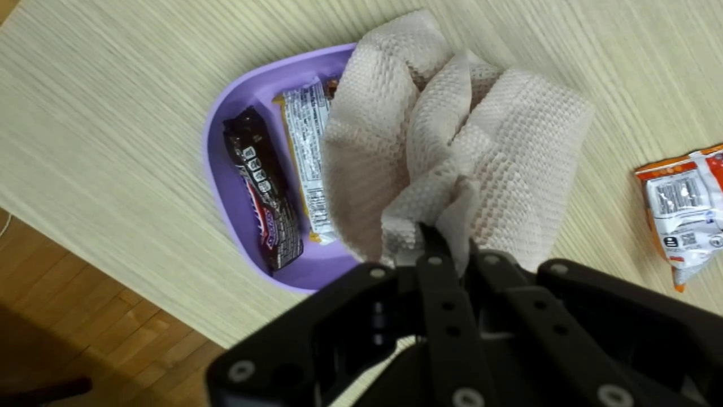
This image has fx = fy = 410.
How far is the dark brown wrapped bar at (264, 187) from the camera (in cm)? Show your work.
Physical size ≈ 11.7 cm
Edge pixels: (239, 113), (289, 262)
Apparent size = √((289 - 239)² + (262 - 113)²) = 157 px
Distance from the camera = focal length × physical size / apparent size = 410 × 11.7 / 157 = 30.6 cm
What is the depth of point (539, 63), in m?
0.305
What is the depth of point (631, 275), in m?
0.406
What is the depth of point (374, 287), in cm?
11.5
